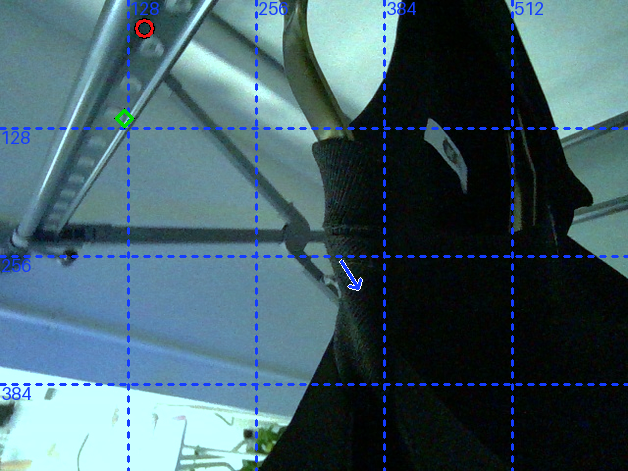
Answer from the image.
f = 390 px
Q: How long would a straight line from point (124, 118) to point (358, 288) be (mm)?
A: 392 mm
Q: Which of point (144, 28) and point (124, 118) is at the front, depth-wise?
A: point (144, 28)
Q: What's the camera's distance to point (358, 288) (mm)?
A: 71 mm
